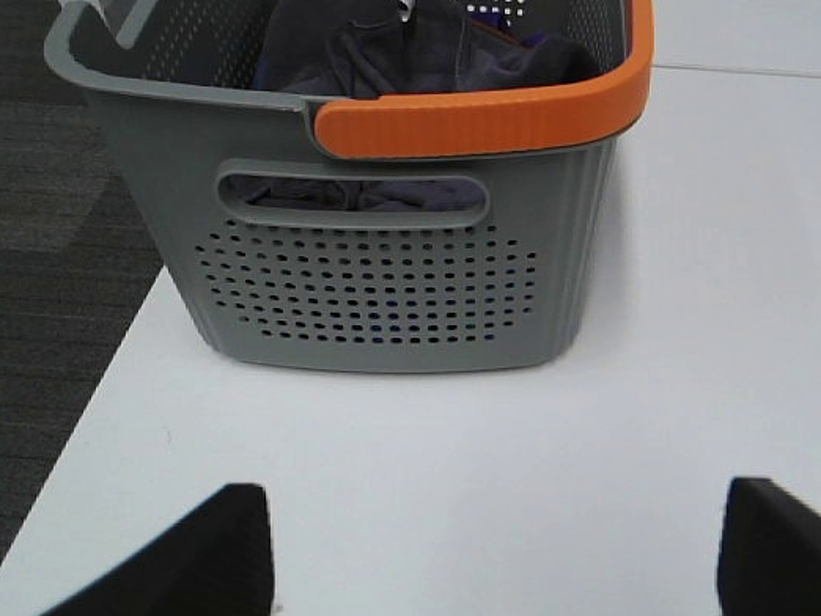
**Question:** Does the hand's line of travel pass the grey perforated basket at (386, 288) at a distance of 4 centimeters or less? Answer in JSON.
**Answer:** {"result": false}

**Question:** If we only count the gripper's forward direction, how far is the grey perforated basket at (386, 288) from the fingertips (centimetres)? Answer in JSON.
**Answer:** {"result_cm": 27.5}

